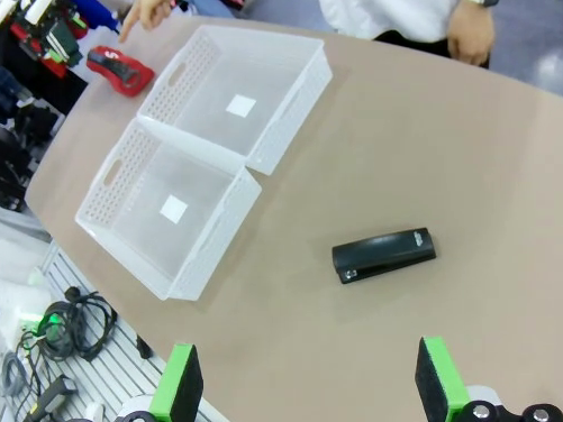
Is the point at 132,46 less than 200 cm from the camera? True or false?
true
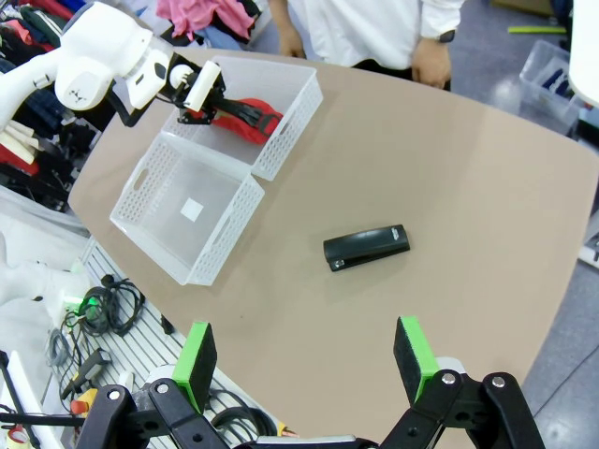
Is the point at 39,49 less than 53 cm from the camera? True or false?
false
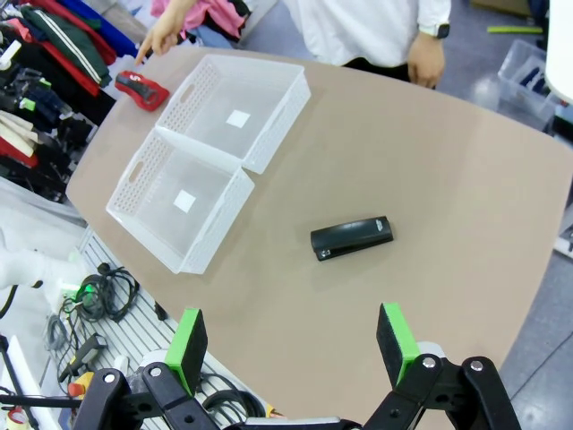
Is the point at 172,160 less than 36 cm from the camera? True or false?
false
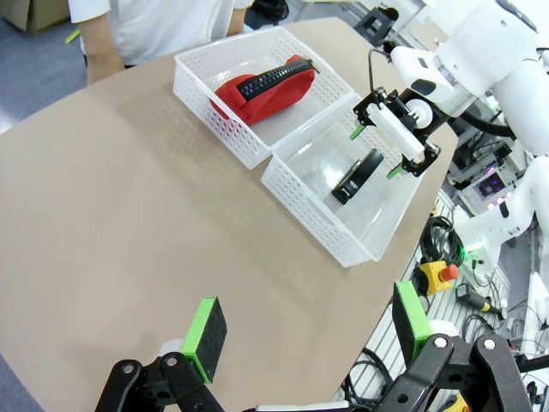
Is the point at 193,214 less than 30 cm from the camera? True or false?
false
